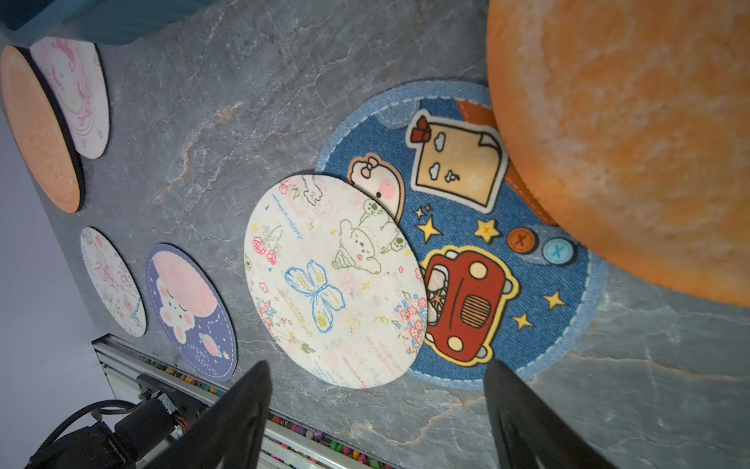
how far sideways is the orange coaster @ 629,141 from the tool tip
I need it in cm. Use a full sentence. Centering the tool tip on the orange coaster @ 629,141 calls for a sideways translation of 10.2 cm to the right.
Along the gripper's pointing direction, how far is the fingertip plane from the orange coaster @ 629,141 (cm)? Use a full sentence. For the fingertips to be even with the orange coaster @ 629,141, the arm must advance 4.8 cm.
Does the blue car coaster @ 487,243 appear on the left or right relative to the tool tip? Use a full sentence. The side of the gripper that the blue car coaster @ 487,243 is on is the right.
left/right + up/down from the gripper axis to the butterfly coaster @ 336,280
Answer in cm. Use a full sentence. The in-plane displacement from the gripper axis to the butterfly coaster @ 336,280 amounts to 3.1 cm to the left and 3.3 cm down.
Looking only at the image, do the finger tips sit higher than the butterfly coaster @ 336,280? No.
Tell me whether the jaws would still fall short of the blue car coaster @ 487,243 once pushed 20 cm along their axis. no
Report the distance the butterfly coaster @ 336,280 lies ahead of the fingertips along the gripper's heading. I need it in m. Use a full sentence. Only counting the approach direction, the butterfly coaster @ 336,280 is forward of the fingertip plane by 0.101 m.
